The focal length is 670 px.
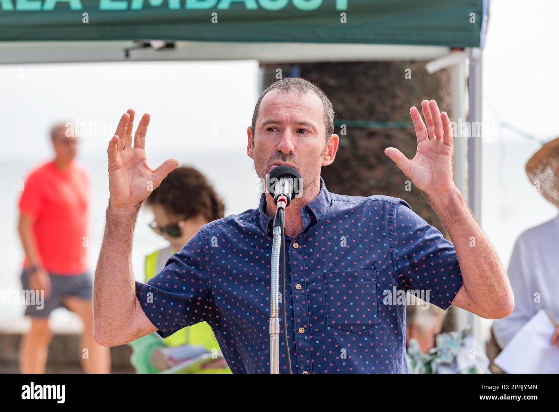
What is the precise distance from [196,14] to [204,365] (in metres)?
1.90

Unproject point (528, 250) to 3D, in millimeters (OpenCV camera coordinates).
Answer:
(1422, 256, 3848)

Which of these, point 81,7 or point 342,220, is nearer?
point 342,220

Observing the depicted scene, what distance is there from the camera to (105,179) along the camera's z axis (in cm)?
2623

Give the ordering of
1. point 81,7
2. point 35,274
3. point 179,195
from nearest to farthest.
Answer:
point 81,7 < point 179,195 < point 35,274

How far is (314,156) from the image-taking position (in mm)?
2178

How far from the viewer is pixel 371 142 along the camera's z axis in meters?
4.21

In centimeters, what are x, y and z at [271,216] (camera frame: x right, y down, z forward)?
(-3, 4, 226)

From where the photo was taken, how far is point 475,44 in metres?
3.32

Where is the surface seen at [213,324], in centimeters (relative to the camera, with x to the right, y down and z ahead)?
(-23, 41, 233)

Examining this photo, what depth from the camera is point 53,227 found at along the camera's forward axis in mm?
5371

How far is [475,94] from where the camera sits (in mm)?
3787

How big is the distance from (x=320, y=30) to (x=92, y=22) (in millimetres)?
1163

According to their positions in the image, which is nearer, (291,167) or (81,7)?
(291,167)

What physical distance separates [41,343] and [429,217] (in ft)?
10.2

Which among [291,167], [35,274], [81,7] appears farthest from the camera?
[35,274]

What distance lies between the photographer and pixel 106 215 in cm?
212

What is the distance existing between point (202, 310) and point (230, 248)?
0.77ft

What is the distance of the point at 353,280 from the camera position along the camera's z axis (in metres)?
2.14

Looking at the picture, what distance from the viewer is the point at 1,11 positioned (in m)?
3.46

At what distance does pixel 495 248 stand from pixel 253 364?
831 mm

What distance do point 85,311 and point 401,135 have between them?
2.81 metres

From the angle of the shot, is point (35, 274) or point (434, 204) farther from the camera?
point (35, 274)
